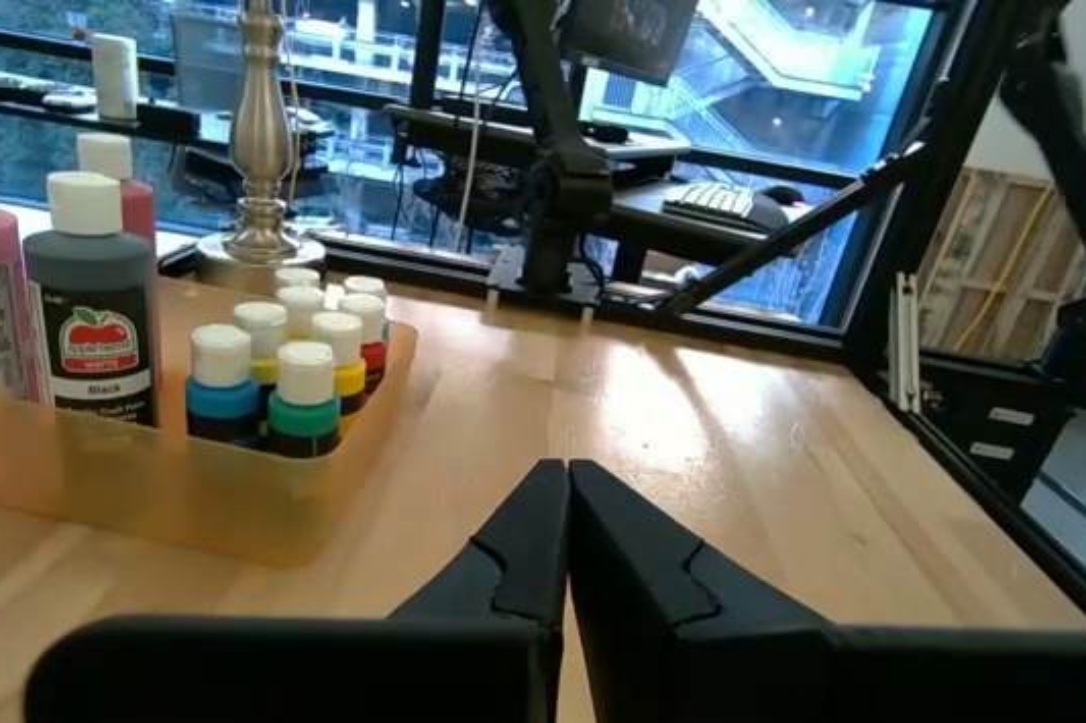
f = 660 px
The black bottle at (92, 306), length end to end (centimeters)? Round it. -> close to 11 centimeters
Say the depth of the black bottle at (92, 306). I need it in centimeters. Round it. -> It's roughly 28 centimeters from the lens.
